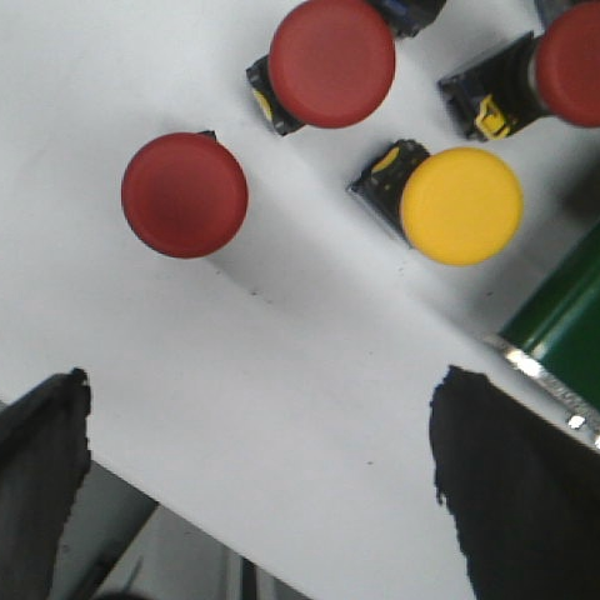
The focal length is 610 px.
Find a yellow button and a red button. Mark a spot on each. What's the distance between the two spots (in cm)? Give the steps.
Yellow button: pixel (461, 196), depth: about 19.4 cm
Red button: pixel (331, 53), depth: about 18.2 cm
Offset in the image plane: about 5.9 cm
Depth offset = 19.4 - 18.2 = 1.2 cm
Total distance = sqrt(offset in the image plane^2 + depth offset^2) = sqrt(5.9^2 + 1.2^2) = 6.0 cm
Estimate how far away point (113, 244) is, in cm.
26.3
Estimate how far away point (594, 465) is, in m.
0.078
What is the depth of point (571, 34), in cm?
18.8
